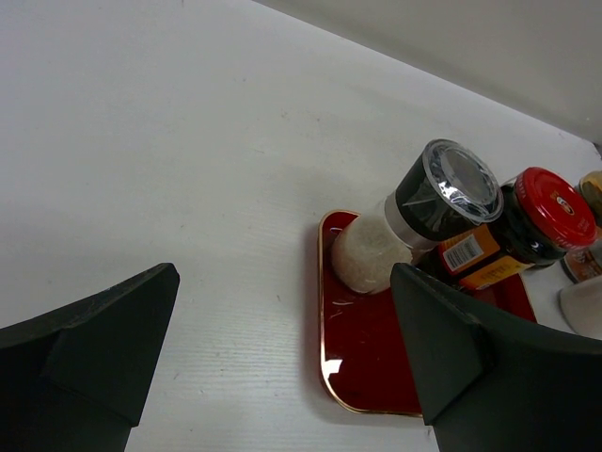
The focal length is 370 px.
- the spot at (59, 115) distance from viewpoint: 0.29 meters
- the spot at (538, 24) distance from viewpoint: 0.55 meters
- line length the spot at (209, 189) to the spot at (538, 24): 0.57 meters
